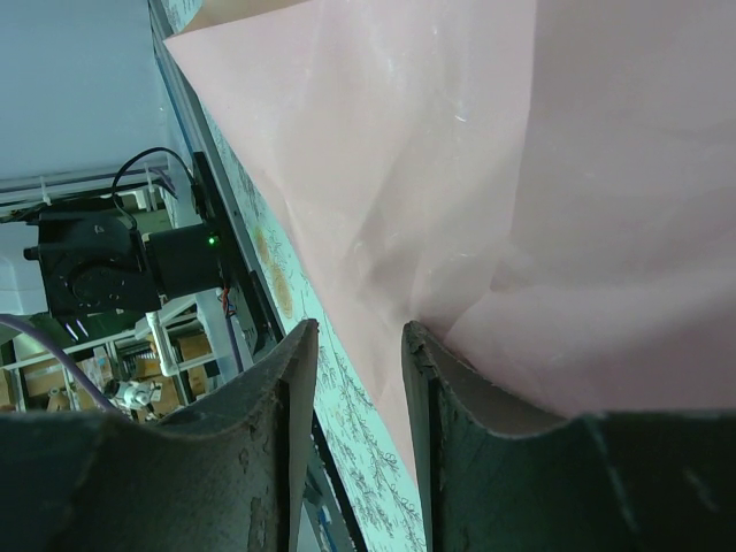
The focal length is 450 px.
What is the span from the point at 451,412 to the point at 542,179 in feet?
0.179

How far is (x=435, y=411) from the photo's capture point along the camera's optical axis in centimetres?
8.7

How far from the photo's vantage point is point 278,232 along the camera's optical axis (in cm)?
28.3

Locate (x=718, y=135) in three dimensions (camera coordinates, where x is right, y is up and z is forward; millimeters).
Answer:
(54, 22, 68)

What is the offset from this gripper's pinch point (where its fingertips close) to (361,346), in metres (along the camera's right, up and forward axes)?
(0.000, -0.014, 0.056)

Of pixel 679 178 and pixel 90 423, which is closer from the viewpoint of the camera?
pixel 90 423

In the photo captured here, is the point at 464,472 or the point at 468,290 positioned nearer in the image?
the point at 464,472

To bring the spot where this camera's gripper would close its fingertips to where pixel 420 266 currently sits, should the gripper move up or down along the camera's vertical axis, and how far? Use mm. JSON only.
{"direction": "up", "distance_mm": 21}

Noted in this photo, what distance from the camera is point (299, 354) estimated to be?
0.365 feet

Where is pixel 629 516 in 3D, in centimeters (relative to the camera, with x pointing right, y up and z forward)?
(1.8, -1.6, 3.0)

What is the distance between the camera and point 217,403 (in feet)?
0.268

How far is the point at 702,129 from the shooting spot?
0.070 meters

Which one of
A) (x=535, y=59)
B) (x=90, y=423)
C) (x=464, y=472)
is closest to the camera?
(x=90, y=423)

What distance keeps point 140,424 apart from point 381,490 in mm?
225

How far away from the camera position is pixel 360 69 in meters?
0.149

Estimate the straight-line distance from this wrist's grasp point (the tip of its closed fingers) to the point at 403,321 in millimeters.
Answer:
26

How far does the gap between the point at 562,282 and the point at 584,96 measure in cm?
4.0

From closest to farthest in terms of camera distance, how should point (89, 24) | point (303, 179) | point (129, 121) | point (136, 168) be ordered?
1. point (303, 179)
2. point (89, 24)
3. point (129, 121)
4. point (136, 168)

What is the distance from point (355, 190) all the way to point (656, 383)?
0.389ft

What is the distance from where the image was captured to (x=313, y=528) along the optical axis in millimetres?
403

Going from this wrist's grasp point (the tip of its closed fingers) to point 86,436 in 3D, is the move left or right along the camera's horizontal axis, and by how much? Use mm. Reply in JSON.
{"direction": "left", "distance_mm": 18}

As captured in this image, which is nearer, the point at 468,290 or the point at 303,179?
the point at 468,290

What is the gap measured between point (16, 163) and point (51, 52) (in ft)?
0.623

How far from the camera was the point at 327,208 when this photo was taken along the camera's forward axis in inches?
7.72

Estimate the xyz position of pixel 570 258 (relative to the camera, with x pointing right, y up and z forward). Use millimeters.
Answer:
(45, 4, 99)

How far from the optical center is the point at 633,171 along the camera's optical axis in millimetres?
82

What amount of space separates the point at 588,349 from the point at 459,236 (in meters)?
0.045
